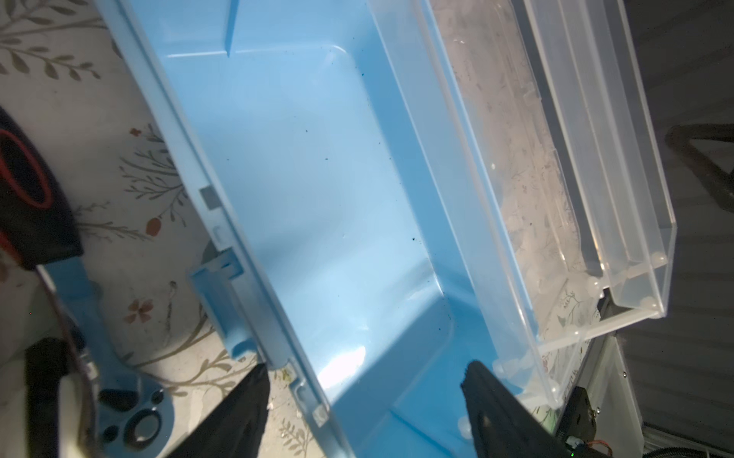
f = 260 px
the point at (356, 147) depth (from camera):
0.20 meters
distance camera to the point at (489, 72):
0.33 meters
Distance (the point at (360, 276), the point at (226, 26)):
0.16 meters
